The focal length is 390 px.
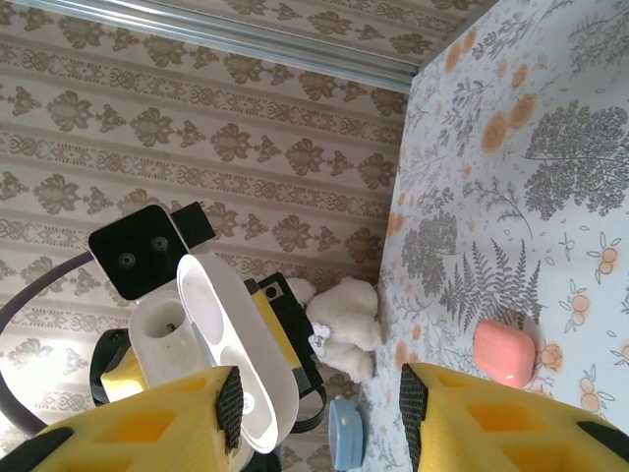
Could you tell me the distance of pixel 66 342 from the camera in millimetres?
658

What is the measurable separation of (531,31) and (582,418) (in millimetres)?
393

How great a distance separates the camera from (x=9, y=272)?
638 mm

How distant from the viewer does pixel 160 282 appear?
0.651 feet

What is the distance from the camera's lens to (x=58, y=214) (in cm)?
64.5

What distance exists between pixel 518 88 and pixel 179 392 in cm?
39.3

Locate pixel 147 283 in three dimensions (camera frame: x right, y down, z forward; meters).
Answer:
(-0.087, 0.025, 0.197)

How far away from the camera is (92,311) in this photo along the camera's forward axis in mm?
662

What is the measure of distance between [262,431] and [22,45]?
78.9 cm

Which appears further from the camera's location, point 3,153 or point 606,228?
point 3,153

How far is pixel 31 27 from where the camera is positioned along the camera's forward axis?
624mm

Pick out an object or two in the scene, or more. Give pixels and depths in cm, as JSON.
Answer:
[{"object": "white charging case", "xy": [211, 306], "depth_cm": 11.9}]

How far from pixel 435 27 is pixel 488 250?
380 mm

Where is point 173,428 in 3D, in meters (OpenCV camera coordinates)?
(-0.024, 0.032, 0.064)

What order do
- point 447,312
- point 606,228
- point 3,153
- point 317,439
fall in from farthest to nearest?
point 317,439
point 3,153
point 447,312
point 606,228

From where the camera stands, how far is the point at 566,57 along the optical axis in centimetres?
30.1

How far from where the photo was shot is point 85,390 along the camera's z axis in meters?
0.667

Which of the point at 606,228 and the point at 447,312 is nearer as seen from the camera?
the point at 606,228
